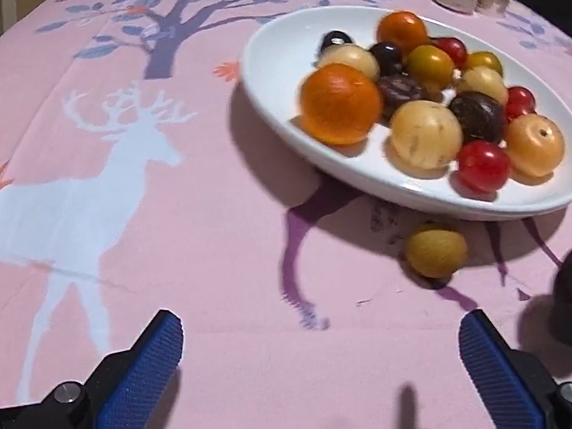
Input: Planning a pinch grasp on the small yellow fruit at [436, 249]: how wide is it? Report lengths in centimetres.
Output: 2.9 centimetres
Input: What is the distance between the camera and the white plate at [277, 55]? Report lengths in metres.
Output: 0.258 metres
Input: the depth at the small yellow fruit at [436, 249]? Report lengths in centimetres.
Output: 16.8 centimetres
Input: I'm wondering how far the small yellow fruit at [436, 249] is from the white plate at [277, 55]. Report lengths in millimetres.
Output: 181 millimetres
